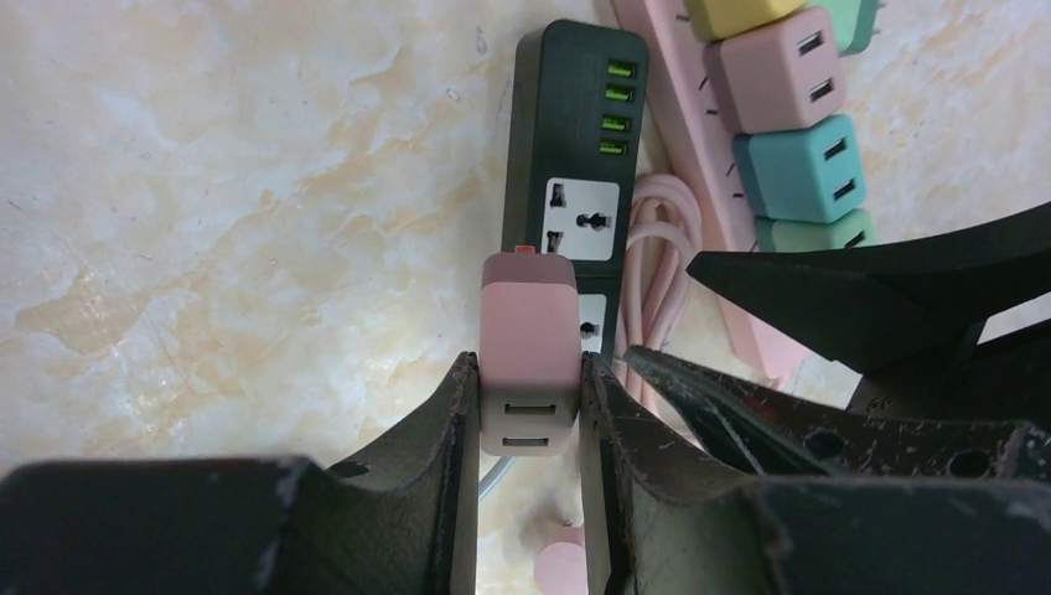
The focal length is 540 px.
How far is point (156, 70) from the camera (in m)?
0.190
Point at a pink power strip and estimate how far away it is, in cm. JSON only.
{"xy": [681, 96], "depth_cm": 23.4}
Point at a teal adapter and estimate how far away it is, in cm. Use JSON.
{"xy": [797, 164], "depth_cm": 21.7}
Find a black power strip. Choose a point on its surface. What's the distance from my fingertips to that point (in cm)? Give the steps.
Where the fingertips would meet: at (534, 367), depth ≈ 14.9 cm
Black power strip: at (581, 62), depth ≈ 21.2 cm
Ahead = object depth - fingertip depth = 21.2 - 14.9 = 6.3 cm
Right of the fingertips ≈ 1.9 cm
Down from the fingertips ≈ -11.3 cm
Straight-line distance = √(ahead² + right² + down²) = √(6.3² + 1.9² + (-11.3)²) = 13.1 cm
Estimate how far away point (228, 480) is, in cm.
3.3
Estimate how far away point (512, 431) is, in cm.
13.9
